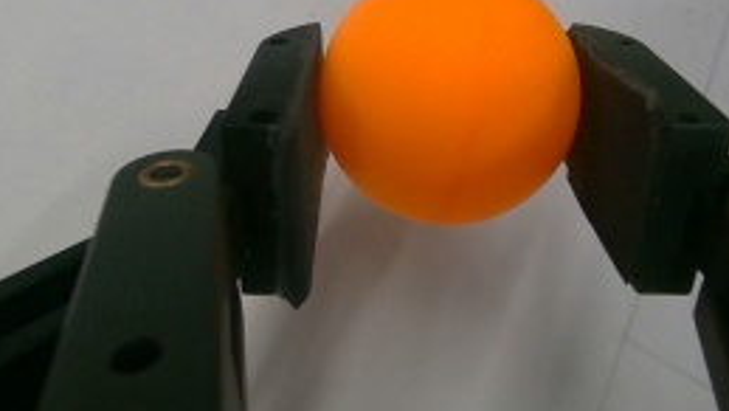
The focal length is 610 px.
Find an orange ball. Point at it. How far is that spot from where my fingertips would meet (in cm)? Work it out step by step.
Where the fingertips would meet: at (431, 103), depth ≈ 10.8 cm
Orange ball: at (448, 85), depth ≈ 8.7 cm
Ahead = object depth - fingertip depth = 8.7 - 10.8 = -2.1 cm
Right of the fingertips ≈ 0.2 cm
Down from the fingertips ≈ -0.2 cm
Distance = √(ahead² + right² + down²) = √((-2.1)² + 0.2² + (-0.2)²) = 2.1 cm
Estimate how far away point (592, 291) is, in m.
0.132
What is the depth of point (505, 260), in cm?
13.1
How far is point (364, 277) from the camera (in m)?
0.124
